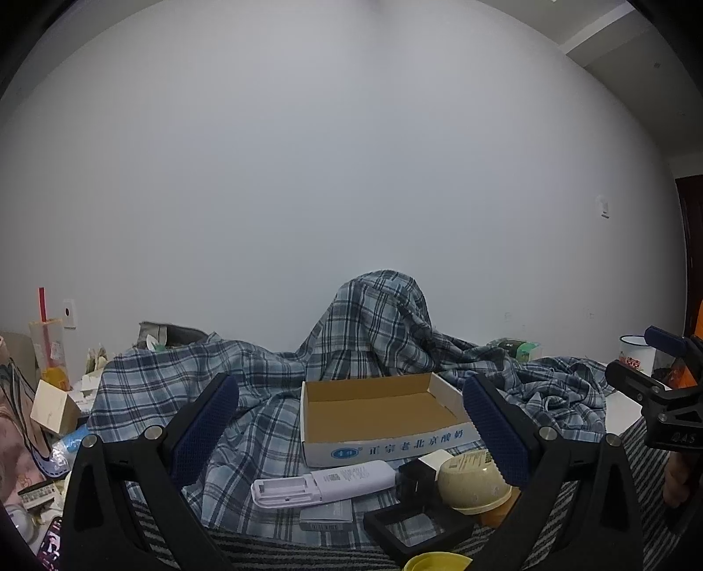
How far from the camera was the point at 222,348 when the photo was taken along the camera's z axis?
0.469m

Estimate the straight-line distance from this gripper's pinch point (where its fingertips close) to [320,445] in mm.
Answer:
194

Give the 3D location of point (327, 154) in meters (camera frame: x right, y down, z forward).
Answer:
(-0.059, -0.351, 0.605)

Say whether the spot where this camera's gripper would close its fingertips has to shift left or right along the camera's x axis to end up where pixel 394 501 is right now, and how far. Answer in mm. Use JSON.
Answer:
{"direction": "right", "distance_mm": 45}

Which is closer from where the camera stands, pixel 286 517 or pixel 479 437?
pixel 286 517

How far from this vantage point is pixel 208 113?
0.545m

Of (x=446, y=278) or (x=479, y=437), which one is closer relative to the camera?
(x=479, y=437)

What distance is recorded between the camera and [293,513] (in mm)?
197

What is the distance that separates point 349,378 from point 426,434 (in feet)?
0.704

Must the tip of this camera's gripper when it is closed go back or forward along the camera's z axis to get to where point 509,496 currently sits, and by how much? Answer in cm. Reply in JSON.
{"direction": "forward", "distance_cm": 3.0}

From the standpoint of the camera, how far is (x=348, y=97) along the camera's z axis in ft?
1.956

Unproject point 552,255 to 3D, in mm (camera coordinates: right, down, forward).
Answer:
(686, -137, 723)

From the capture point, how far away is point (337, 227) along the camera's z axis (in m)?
0.624

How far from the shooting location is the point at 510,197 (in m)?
0.683

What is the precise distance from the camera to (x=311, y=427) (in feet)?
1.205

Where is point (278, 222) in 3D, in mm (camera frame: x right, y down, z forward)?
(-171, -172, 604)

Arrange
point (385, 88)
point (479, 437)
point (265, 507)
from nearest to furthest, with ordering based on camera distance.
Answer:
point (265, 507) → point (479, 437) → point (385, 88)

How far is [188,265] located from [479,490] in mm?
698

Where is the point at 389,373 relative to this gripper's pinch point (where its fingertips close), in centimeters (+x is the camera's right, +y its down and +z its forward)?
(7.3, 11.0, 35.9)

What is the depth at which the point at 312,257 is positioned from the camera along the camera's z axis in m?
0.621

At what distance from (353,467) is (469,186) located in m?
0.724

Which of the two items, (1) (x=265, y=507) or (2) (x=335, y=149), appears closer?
(1) (x=265, y=507)

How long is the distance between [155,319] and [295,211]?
1.520 feet

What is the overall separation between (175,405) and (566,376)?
0.647 m

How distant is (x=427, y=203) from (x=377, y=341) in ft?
1.289

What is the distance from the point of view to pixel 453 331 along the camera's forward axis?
0.686 m

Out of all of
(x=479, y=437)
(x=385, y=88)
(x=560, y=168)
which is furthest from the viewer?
(x=560, y=168)
